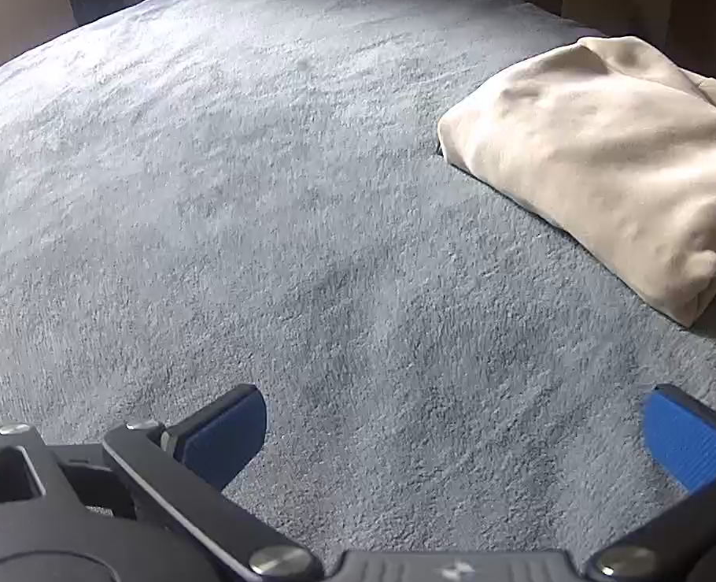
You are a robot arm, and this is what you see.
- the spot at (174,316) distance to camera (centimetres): 36.0
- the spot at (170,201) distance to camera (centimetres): 44.4
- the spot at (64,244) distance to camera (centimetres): 43.0
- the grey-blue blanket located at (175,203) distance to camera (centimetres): 44.1
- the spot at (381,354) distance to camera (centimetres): 32.0
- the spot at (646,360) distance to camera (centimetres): 28.9
